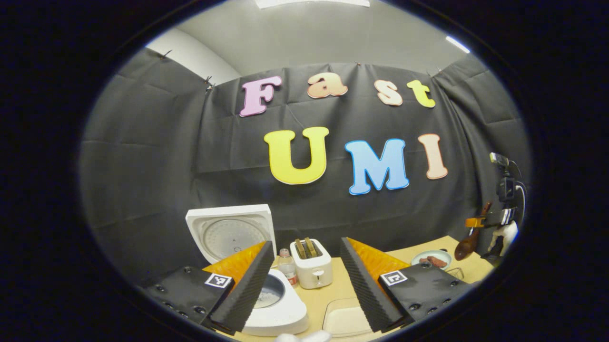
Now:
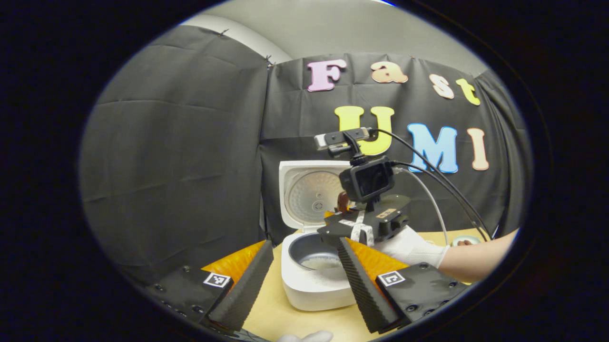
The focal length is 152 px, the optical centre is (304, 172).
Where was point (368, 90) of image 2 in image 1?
[302, 109]
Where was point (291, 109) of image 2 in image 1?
[222, 137]
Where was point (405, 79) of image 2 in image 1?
[344, 90]
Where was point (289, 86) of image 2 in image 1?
[222, 112]
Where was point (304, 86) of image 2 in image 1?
[237, 111]
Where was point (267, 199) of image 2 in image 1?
hidden
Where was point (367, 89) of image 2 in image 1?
[301, 107]
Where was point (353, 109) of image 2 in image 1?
[283, 133]
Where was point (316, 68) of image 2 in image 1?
[250, 88]
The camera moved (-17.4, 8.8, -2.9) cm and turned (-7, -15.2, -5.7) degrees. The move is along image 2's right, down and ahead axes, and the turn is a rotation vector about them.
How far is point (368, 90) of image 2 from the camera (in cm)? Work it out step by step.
In image 1: (302, 109)
Lens distortion: too large to triangulate
Depth ~ 81.8 cm
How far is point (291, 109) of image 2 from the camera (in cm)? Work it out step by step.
In image 1: (222, 137)
Lens distortion: too large to triangulate
Depth ~ 99.3 cm
